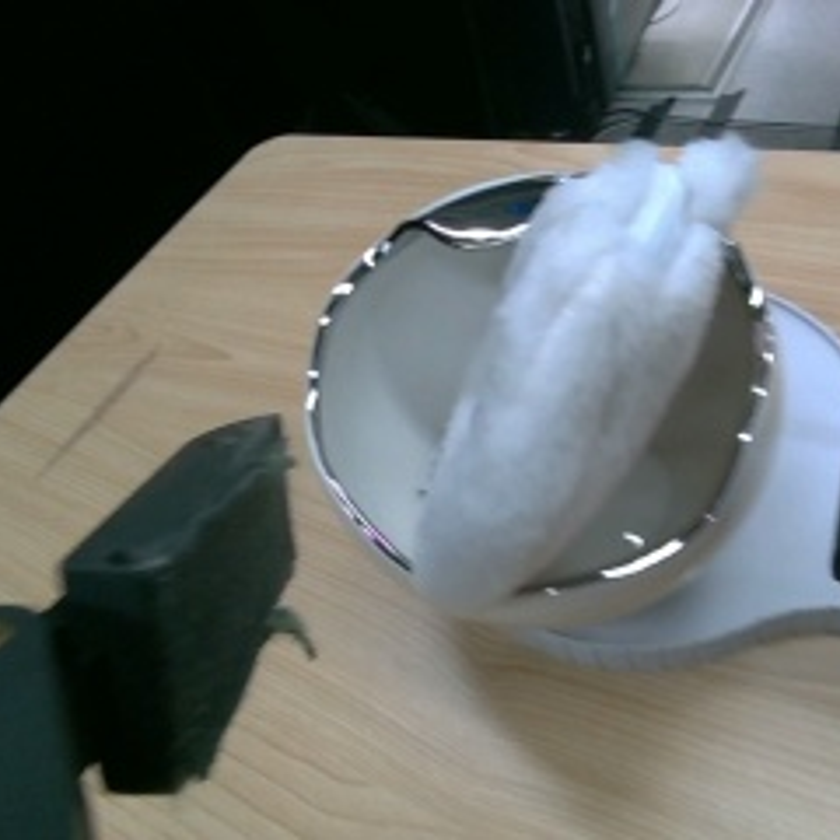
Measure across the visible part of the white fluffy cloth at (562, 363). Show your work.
True span ≈ 4.0 cm
Endpoints: (486, 334), (666, 403)
Span in the image = √((666 − 486)² + (403 − 334)²) = 193 px
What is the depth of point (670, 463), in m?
0.20
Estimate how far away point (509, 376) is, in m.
0.14
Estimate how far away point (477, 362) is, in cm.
15.6
